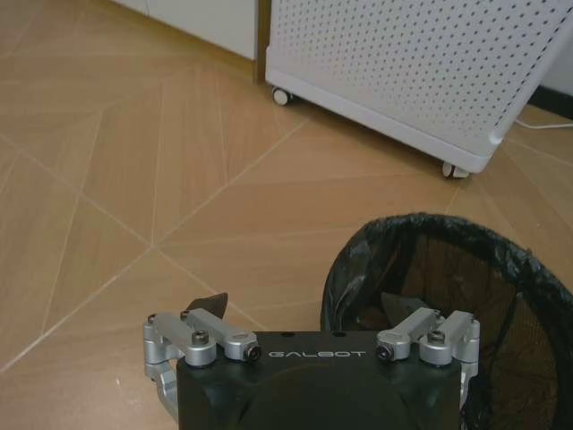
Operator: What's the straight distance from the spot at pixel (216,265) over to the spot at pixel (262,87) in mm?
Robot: 585 mm
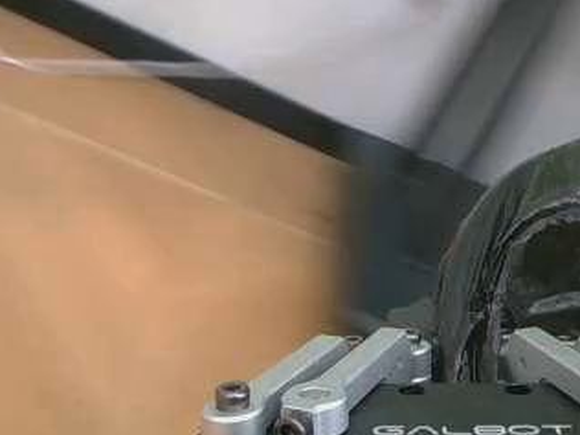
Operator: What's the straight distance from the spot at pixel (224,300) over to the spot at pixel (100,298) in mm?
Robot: 132 mm
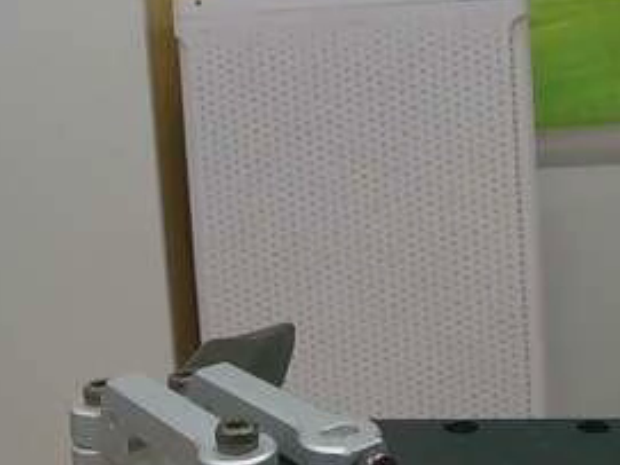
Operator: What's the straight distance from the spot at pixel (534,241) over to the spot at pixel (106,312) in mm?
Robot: 722 mm
